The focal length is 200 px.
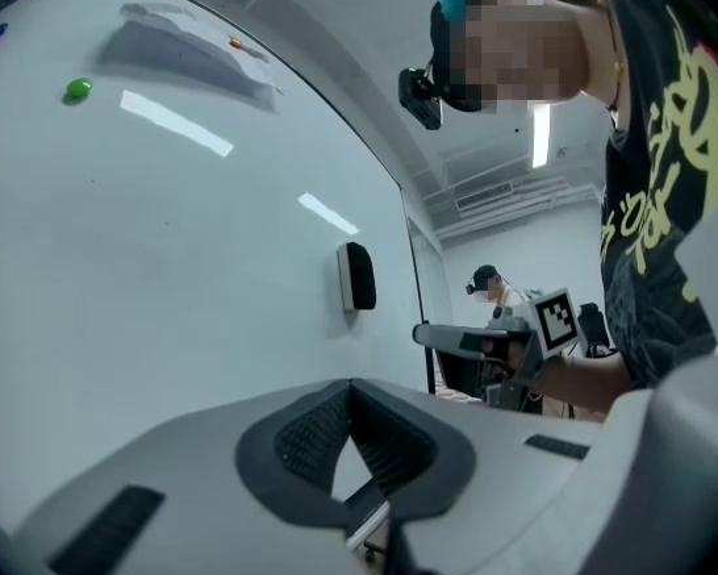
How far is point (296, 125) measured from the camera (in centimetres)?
30.6

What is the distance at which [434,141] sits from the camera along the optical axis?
8.732 feet

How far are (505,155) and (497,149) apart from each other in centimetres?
23.7

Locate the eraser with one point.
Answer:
(357,276)

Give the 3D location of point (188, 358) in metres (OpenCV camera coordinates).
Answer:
(-0.138, 0.059, 0.125)

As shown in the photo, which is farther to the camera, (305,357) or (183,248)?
(305,357)

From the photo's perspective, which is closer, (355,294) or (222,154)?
(222,154)

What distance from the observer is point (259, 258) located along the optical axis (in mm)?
203

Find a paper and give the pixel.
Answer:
[190,54]

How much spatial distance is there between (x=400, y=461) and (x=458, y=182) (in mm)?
4380

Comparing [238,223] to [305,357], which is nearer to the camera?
[238,223]

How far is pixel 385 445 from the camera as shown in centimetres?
7.6

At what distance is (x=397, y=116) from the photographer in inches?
91.36

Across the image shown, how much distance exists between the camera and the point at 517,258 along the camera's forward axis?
3376 mm

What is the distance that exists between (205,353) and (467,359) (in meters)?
0.27

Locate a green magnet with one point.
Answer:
(79,86)

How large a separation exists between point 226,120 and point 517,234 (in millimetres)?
4791

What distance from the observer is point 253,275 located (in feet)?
0.64

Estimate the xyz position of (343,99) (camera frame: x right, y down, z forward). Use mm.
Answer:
(-159, -2363, 1918)

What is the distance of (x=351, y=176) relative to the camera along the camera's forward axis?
0.44 m
